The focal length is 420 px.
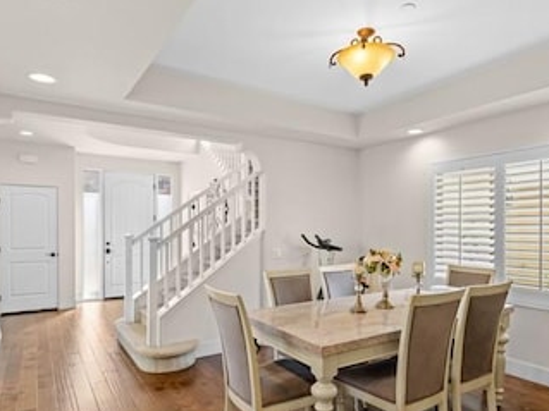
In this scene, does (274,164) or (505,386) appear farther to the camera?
(274,164)

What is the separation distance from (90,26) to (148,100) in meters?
1.35

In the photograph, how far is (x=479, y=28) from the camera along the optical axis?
113 inches

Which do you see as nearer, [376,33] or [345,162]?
[376,33]

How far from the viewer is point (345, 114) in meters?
4.95

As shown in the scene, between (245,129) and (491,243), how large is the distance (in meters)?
2.73

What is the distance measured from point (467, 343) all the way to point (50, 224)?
659cm

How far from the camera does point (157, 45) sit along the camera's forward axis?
8.35ft

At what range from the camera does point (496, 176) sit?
3896 mm

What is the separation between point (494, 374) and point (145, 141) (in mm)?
5499

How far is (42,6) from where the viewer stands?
83.6 inches

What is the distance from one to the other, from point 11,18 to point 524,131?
384 cm

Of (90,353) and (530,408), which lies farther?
(90,353)

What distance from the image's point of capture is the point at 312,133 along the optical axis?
4736mm

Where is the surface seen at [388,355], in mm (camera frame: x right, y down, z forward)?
(673, 876, 2396)

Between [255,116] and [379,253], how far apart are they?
2.07 metres

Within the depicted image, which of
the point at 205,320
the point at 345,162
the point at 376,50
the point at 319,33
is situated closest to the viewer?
the point at 376,50

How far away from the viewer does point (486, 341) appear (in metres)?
2.56

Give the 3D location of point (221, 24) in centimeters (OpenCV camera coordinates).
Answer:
(-34, -122, 295)

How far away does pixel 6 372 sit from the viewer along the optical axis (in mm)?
3981

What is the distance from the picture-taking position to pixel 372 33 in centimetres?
274

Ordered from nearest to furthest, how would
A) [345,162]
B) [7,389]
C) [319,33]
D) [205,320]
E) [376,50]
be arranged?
1. [376,50]
2. [319,33]
3. [7,389]
4. [205,320]
5. [345,162]

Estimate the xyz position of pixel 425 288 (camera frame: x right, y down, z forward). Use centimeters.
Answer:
(160, 87, 429)
